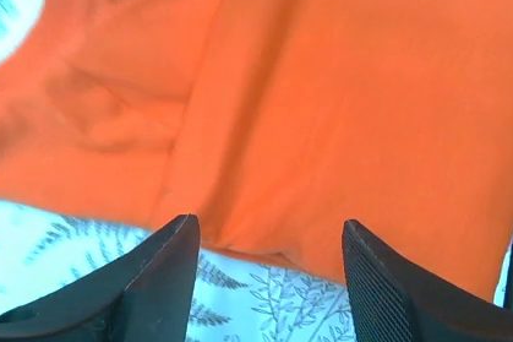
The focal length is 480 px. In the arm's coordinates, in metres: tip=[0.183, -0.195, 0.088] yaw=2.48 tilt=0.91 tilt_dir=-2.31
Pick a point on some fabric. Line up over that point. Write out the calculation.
Fabric: at (278, 55)
Spot straight below the gripper: (254, 217)
Gap right in the picture ≈ 0.009 m
Gap up in the picture ≈ 0.069 m
Picture right, in the arm's axes = (cos(yaw), sin(yaw)) = (cos(2.48), sin(2.48)) = (-0.789, 0.614)
Picture up, in the arm's axes = (-sin(yaw), cos(yaw)) = (-0.614, -0.789)
Move = gap right * picture right + gap up * picture up = 0.009 * (-0.789, 0.614) + 0.069 * (-0.614, -0.789) = (-0.049, -0.049) m
Goal = tip + move = (0.183, -0.195) + (-0.049, -0.049) = (0.134, -0.244) m
Length of the move = sqrt((-0.049)^2 + (-0.049)^2) = 0.069 m
Lined up already (within 0.02 m)? 0.069 >= 0.02, so no
